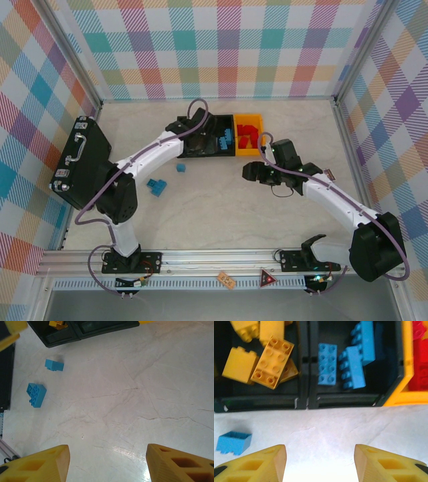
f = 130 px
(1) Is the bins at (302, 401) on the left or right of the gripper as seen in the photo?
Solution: Left.
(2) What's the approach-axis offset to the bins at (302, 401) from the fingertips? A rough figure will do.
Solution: 3 inches.
